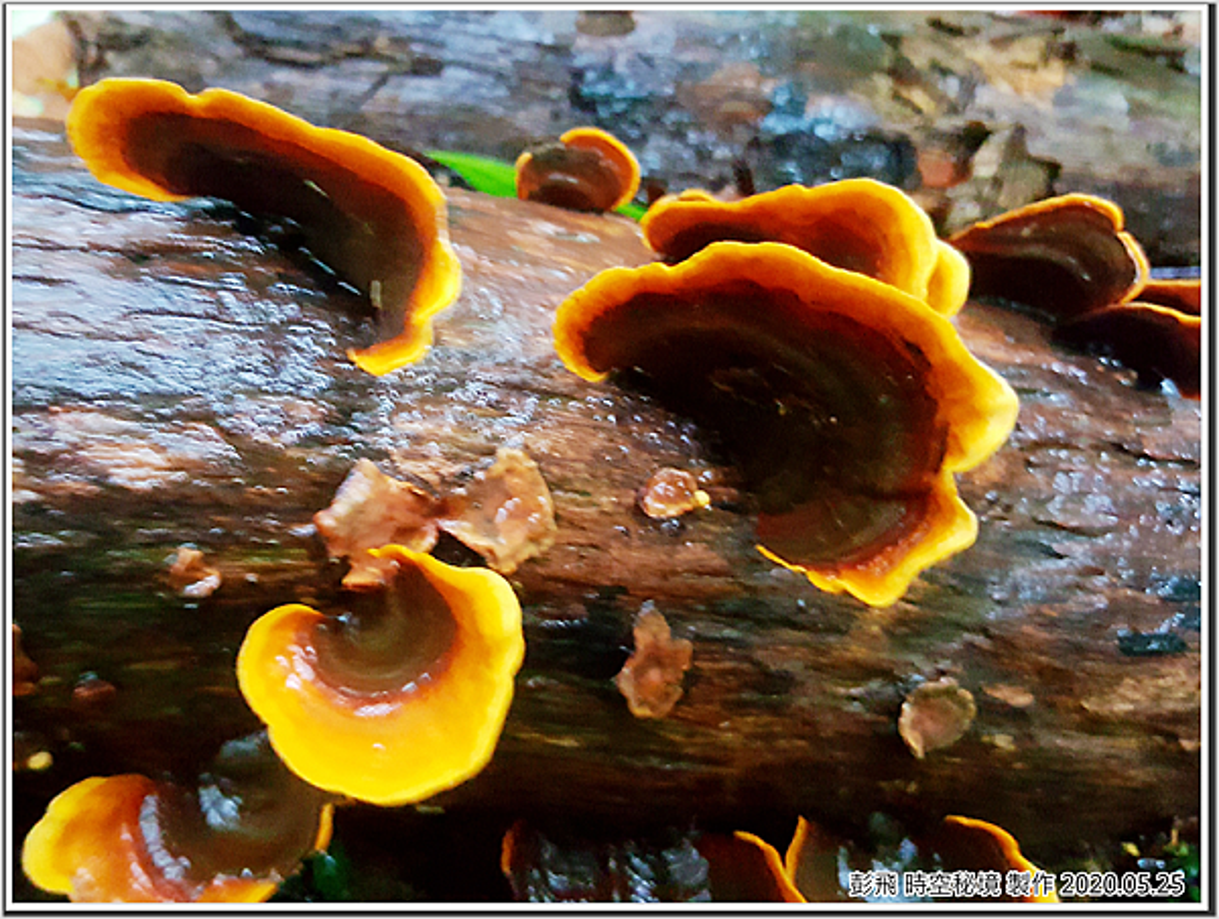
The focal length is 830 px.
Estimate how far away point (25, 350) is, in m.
0.142
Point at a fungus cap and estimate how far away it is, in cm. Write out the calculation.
Position in the image: (807, 401)
Opposite edges: (608, 271), (974, 519)
Size in pixels = √((974 − 608)² + (519 − 271)²) = 442 px
True size ≈ 7.5 cm
Depth = focal length × true size / size in pixels = 830 × 7.5 / 442 = 14.1 cm
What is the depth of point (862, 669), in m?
0.165
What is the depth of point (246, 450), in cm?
14.5
